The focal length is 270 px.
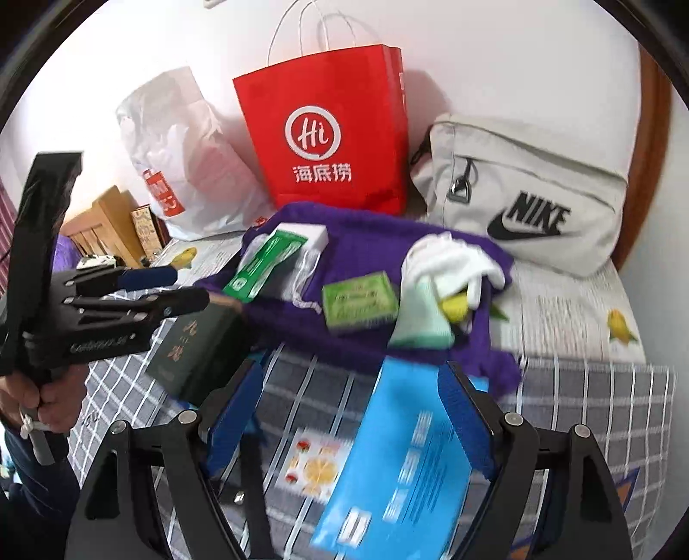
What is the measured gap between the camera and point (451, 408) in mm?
96

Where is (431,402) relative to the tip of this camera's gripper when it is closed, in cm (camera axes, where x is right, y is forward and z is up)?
(5.7, 4.1, -4.1)

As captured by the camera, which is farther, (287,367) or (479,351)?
(287,367)

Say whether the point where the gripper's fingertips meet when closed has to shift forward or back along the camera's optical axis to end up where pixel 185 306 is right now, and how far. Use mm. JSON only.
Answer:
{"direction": "forward", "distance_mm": 25}

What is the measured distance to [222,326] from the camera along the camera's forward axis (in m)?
0.243

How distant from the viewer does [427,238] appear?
0.282 m

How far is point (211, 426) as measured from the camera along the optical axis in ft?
0.217

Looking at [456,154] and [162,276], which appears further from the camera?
[456,154]

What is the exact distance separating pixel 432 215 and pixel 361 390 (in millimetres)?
261

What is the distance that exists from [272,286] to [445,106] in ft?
1.297

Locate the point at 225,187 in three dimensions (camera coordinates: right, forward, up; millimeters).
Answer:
(-209, 387, 177)

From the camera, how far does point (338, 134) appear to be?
311 millimetres

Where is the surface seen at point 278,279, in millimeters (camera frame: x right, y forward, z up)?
(-90, 327, 17)

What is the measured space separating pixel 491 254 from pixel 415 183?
15.4 centimetres

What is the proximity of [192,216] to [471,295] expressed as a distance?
1.444ft

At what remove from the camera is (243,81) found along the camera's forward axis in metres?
0.270

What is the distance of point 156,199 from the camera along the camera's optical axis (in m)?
0.371

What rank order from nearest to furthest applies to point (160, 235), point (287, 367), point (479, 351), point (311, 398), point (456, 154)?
point (479, 351)
point (311, 398)
point (287, 367)
point (456, 154)
point (160, 235)

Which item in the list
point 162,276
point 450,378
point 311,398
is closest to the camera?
point 450,378

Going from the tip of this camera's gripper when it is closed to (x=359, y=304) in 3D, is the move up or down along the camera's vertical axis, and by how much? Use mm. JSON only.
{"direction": "up", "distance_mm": 25}

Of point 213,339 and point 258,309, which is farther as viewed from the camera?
point 258,309

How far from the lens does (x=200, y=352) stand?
0.221 m

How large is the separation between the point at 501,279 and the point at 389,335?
0.416ft

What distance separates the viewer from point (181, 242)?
480 millimetres

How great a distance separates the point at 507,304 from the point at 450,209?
14.4 cm

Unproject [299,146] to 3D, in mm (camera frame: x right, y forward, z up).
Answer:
(-73, 340, 213)

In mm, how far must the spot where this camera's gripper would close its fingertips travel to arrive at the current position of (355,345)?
106
